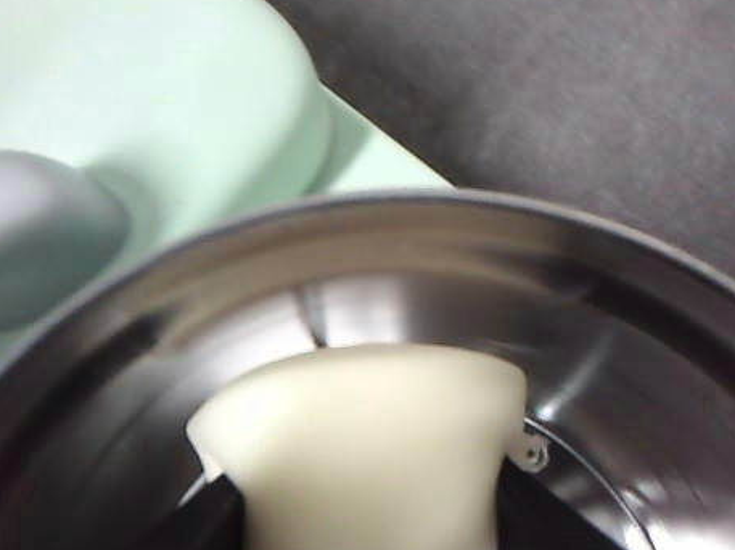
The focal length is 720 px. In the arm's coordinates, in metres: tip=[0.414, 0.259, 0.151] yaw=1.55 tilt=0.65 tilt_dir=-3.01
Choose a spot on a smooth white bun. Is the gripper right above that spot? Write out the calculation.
Smooth white bun: pixel (364, 473)
Where the gripper would land: (374, 482)
Error right in the image ≈ 0.001 m
Error up in the image ≈ 0.000 m
Image right, in the arm's axes = (cos(yaw), sin(yaw)) = (cos(1.55), sin(1.55)) = (0.021, 1.000)
Image up, in the arm's axes = (-sin(yaw), cos(yaw)) = (-1.000, 0.021)
Move = error right × image right + error up × image up = 0.001 × (0.021, 1.000) + 0.000 × (-1.000, 0.021) = (0.000, 0.001) m
New position = tip + move = (0.414, 0.259) + (0.000, 0.001) = (0.414, 0.260) m
Length of the move = √(0.000² + 0.001²) = 0.001 m
Lined up (within 0.02 m)? 0.001 < 0.02, so yes
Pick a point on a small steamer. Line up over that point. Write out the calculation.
Small steamer: pixel (677, 406)
Where the gripper would land: (374, 482)
Error right in the image ≈ 0.046 m
Error up in the image ≈ 0.011 m
Image right, in the arm's axes = (cos(yaw), sin(yaw)) = (cos(1.55), sin(1.55)) = (0.021, 1.000)
Image up, in the arm's axes = (-sin(yaw), cos(yaw)) = (-1.000, 0.021)
Move = error right × image right + error up × image up = 0.046 × (0.021, 1.000) + 0.011 × (-1.000, 0.021) = (-0.010, 0.046) m
New position = tip + move = (0.414, 0.259) + (-0.010, 0.046) = (0.404, 0.305) m
Length of the move = √((-0.010)² + 0.046²) = 0.047 m
Lined up before the move (within 0.02 m)? 0.047 ≥ 0.02, so no
